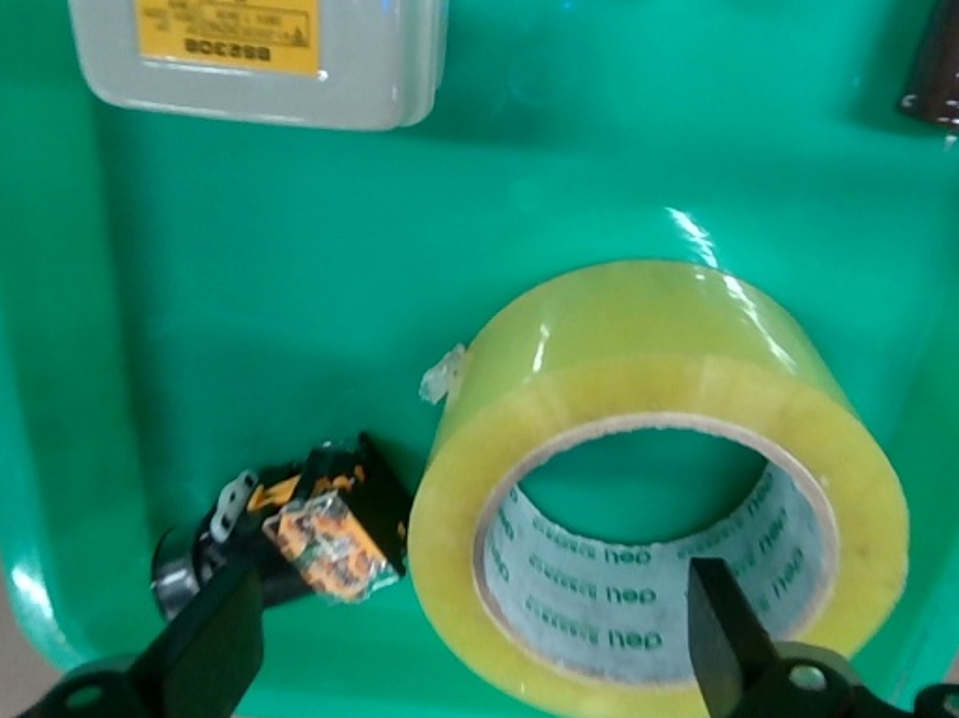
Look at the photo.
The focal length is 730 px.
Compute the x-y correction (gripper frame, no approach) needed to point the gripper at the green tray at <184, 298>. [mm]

left 81 millimeters, up 60 millimeters

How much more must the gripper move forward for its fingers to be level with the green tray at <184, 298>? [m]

0.035 meters

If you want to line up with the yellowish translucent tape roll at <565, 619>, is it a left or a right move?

right

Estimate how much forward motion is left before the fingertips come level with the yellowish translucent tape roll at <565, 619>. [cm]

2.4 centimeters

